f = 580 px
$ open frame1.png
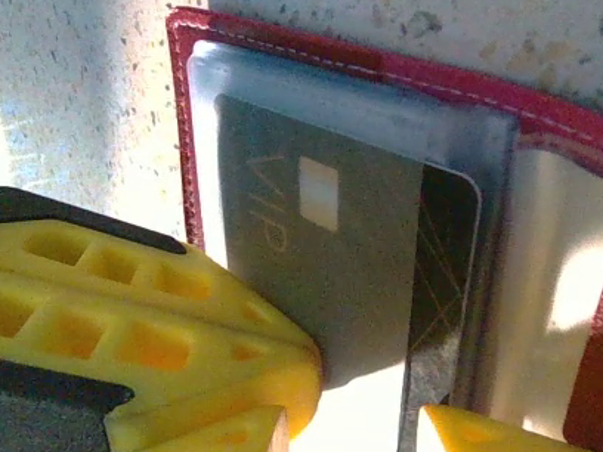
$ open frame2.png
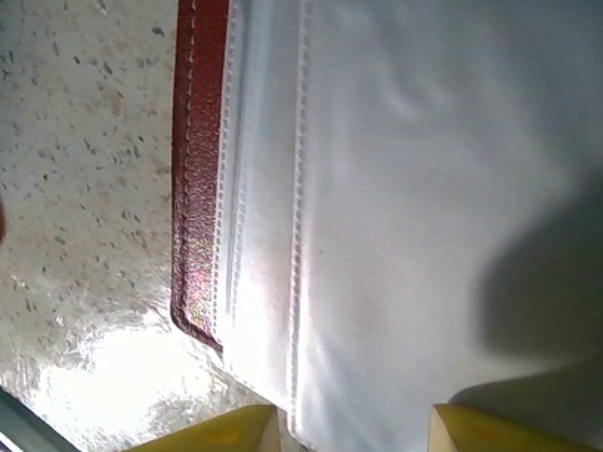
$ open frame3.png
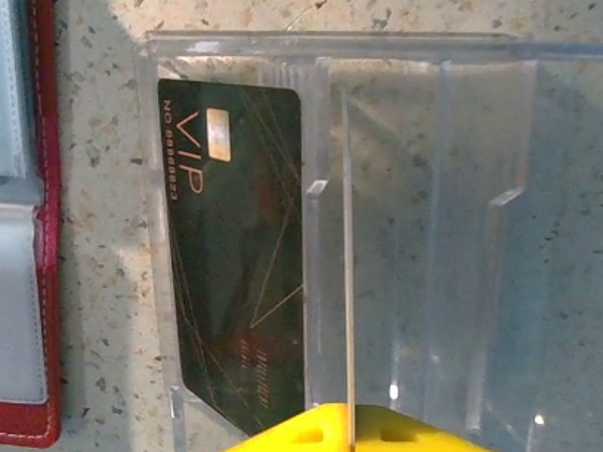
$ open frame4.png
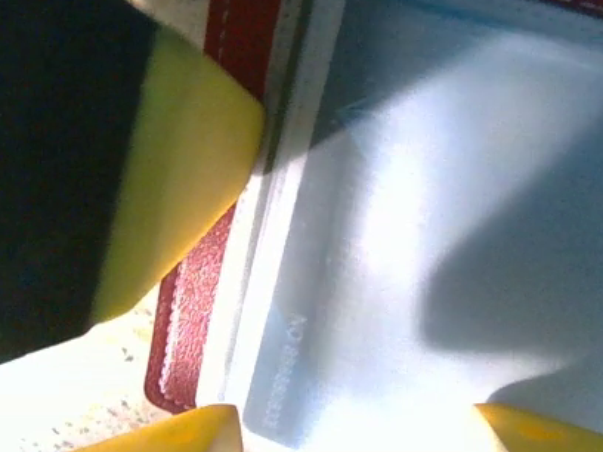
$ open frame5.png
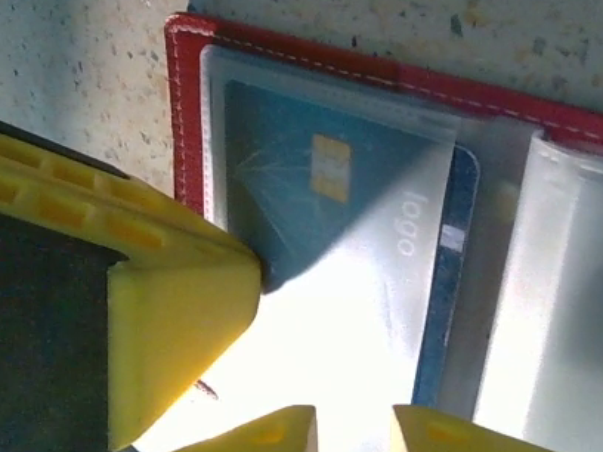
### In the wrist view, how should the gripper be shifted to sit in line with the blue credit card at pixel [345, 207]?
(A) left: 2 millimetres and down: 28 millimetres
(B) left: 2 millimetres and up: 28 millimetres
B

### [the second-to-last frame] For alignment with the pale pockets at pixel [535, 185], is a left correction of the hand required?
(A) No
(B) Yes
A

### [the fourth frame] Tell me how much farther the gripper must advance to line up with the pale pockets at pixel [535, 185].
9 millimetres

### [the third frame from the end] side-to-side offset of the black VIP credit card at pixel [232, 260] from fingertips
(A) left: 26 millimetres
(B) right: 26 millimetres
A

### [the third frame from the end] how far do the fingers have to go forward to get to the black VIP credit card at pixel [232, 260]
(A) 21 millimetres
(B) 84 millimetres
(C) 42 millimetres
C

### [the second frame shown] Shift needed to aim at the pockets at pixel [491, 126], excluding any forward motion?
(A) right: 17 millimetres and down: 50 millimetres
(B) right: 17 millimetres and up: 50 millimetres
B

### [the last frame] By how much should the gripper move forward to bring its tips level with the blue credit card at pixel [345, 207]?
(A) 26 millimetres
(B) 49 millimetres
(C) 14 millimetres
A

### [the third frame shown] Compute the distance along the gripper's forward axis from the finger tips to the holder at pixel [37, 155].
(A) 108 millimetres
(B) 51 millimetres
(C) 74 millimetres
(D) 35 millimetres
C

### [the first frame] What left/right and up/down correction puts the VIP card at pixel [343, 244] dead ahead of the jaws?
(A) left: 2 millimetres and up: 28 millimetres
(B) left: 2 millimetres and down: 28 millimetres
A

